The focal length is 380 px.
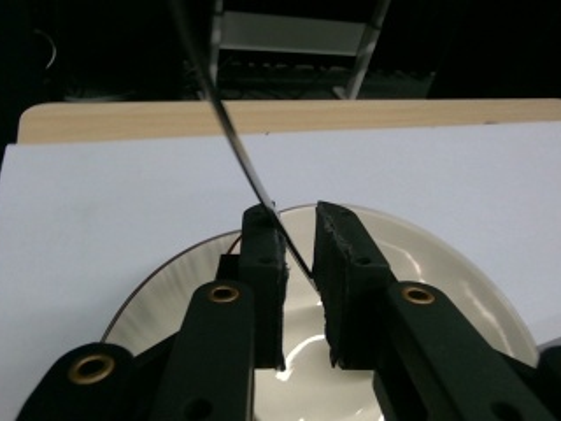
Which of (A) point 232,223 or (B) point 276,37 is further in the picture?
(B) point 276,37

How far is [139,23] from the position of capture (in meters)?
1.277

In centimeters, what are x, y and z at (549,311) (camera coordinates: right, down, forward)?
(18.0, 6.8, 26.2)

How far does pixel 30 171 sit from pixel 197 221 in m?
0.121

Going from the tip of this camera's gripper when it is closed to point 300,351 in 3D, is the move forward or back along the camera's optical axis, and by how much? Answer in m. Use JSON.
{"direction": "forward", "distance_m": 0.083}

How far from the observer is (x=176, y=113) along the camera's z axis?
1.250 feet

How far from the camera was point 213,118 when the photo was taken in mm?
386

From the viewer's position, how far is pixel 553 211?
0.355 metres

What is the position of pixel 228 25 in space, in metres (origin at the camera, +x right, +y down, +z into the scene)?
(-0.218, -0.776, 1.583)

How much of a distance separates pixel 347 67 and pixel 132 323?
2356 millimetres

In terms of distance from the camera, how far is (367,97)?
2163mm

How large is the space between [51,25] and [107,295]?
1406 mm

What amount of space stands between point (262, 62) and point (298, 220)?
2.095 meters

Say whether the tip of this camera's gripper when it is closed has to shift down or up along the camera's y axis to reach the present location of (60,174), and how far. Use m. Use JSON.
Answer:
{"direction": "up", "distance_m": 0.032}

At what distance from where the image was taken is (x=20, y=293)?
18.9cm

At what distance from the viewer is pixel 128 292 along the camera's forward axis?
0.204 metres

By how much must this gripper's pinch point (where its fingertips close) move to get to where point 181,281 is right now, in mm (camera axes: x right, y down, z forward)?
(-53, 27, 70)

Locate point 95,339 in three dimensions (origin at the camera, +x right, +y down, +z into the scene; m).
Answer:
(-0.091, 0.063, 0.182)

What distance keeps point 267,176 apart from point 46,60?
1.364 metres

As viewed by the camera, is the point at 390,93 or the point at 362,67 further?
the point at 390,93

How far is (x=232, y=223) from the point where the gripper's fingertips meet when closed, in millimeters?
149

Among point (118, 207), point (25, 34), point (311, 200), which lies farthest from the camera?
point (25, 34)

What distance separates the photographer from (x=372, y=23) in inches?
68.70

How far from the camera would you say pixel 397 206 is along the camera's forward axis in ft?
1.020

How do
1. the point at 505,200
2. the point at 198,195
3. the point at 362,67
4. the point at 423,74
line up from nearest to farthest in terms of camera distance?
1. the point at 198,195
2. the point at 505,200
3. the point at 362,67
4. the point at 423,74

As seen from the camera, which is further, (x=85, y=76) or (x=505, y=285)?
(x=85, y=76)

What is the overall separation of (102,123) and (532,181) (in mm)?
420
